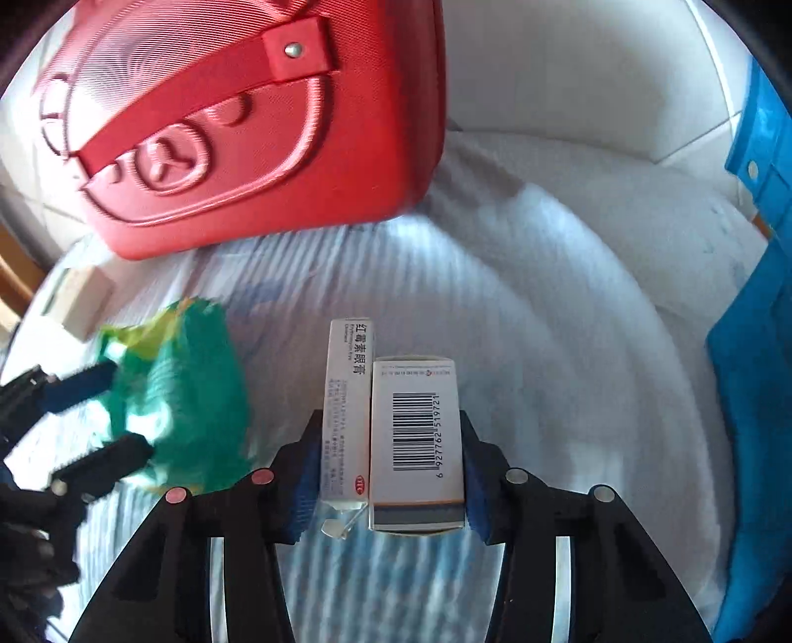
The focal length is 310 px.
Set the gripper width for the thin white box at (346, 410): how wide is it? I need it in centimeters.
1.6 cm
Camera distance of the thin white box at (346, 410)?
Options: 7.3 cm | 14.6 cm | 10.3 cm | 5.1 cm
10.3 cm
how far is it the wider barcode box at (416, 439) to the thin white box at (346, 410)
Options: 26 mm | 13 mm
26 mm
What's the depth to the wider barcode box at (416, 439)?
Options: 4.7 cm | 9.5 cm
9.5 cm
